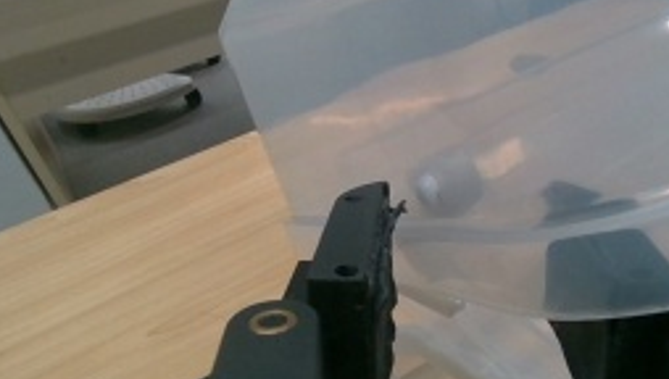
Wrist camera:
How far is the spot at (643, 306) from where the picture was taken, in mm? Just the number. 70
Which one is closer to the lens, the spot at (625, 309) or the spot at (133, 169), in this image? spot at (625, 309)
depth of the spot at (354, 301)
Report lengths in mm. Just the number. 77
In this picture, how far from the camera is the spot at (3, 161), in mm? Just the number. 1228
